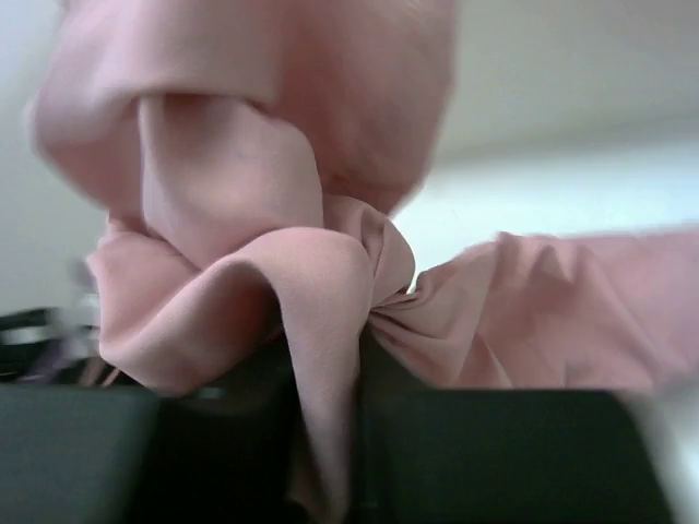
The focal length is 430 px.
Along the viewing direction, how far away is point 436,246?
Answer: 67.9 cm
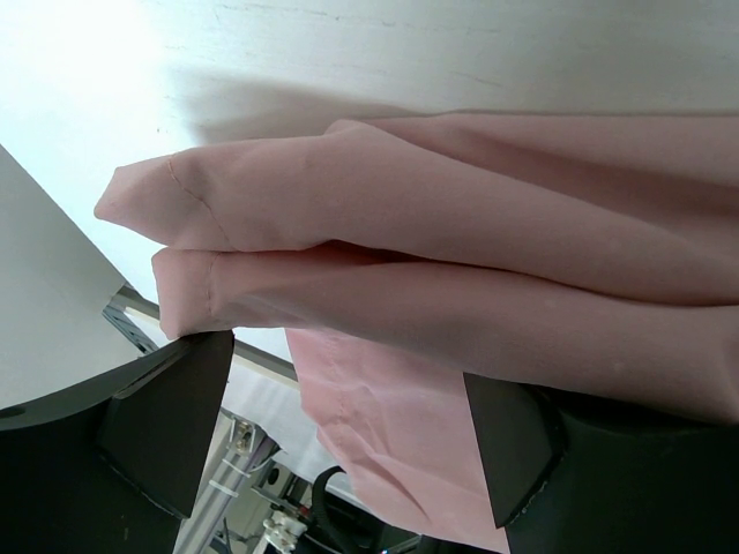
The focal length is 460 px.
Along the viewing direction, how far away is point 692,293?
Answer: 7.7 cm
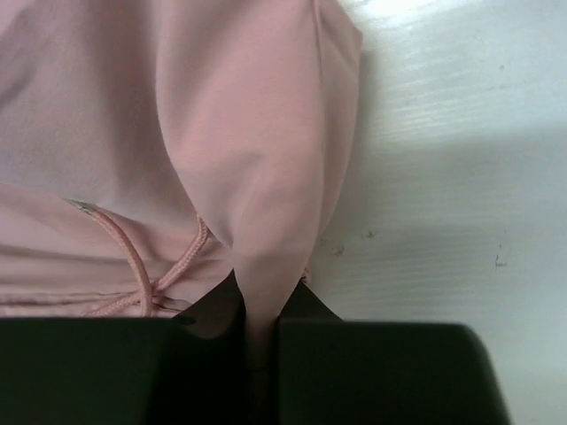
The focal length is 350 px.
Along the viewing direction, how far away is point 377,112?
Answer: 12.5 cm
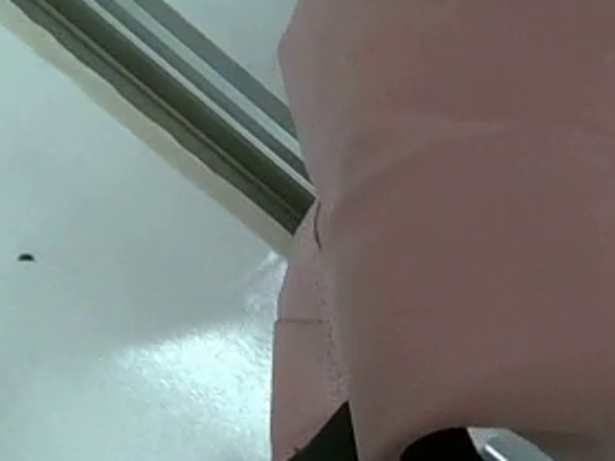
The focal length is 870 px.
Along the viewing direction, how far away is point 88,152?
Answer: 20.1 cm
